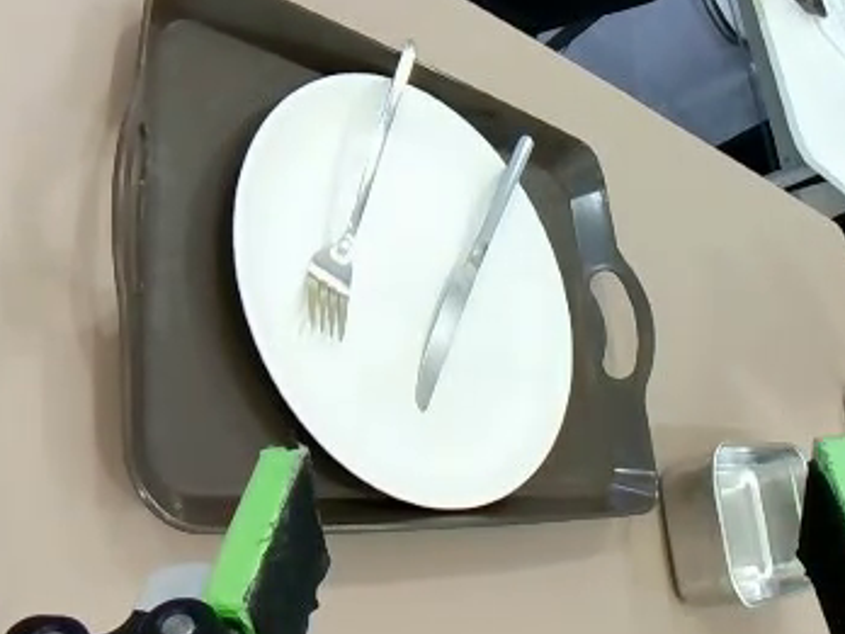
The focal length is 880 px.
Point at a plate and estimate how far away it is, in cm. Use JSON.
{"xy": [462, 453], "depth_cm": 47.6}
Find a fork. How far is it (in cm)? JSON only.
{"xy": [326, 282], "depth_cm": 44.9}
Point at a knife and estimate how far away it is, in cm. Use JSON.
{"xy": [462, 280], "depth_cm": 52.8}
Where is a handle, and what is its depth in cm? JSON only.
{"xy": [409, 52], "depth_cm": 52.0}
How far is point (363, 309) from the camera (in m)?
0.466
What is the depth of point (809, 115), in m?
1.430
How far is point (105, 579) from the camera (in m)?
0.309
